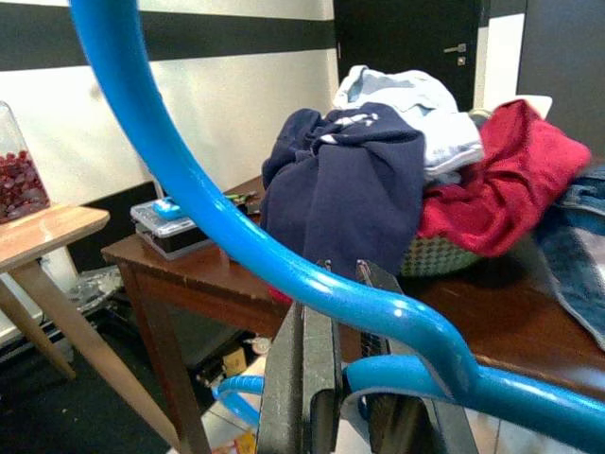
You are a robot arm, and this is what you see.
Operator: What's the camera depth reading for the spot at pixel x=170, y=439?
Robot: 91.0 cm
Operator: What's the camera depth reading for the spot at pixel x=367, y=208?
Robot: 32.6 cm
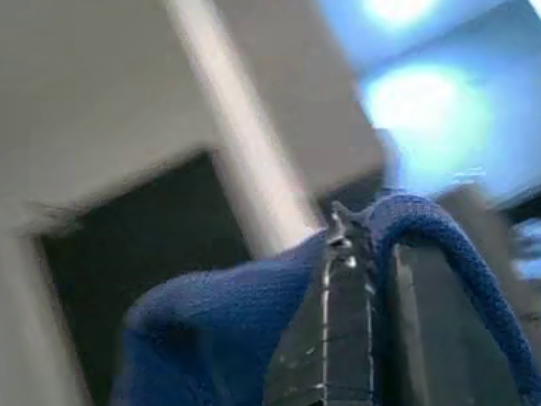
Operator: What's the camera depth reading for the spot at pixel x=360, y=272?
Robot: 7.9 cm
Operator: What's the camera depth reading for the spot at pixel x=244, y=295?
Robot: 11.0 cm
